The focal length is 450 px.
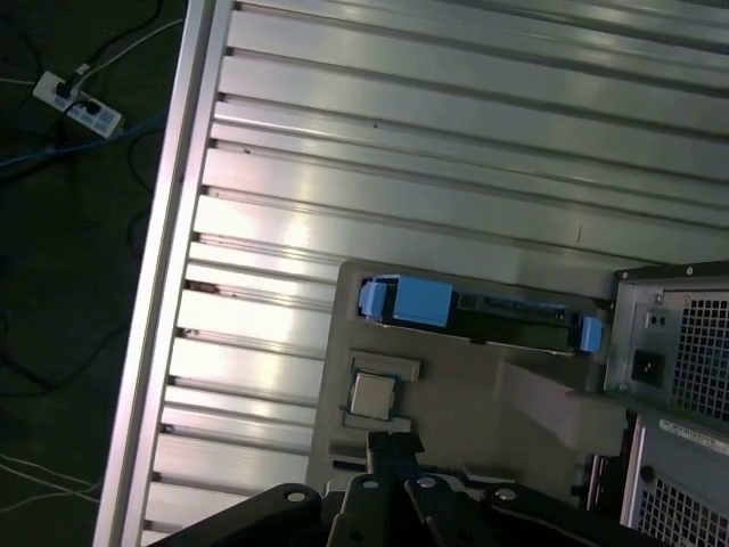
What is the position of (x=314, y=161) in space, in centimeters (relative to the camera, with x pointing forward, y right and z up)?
(38.3, -4.0, 9.9)

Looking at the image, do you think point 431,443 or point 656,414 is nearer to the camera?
point 656,414

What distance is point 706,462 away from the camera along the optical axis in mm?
259

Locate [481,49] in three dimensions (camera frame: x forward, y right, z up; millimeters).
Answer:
(387, 103, 198)

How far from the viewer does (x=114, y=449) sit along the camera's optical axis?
366 mm

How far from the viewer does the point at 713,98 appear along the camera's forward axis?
39.2 centimetres

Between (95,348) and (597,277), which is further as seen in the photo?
(95,348)

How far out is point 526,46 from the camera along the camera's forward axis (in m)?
0.388

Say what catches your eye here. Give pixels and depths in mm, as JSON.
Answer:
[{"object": "flat silver-grey rectangular disk", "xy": [500, 308], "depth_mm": 224}]

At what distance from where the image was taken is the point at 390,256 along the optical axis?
0.379 m

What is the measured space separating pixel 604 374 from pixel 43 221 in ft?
4.382

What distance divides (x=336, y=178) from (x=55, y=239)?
3.681ft

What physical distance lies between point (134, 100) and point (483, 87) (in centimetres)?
113.3

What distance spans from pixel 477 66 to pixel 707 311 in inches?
10.18

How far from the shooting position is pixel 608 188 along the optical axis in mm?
388

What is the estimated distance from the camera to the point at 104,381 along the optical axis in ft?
3.851

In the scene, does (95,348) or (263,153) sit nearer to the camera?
(263,153)

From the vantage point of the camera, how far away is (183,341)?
372 mm
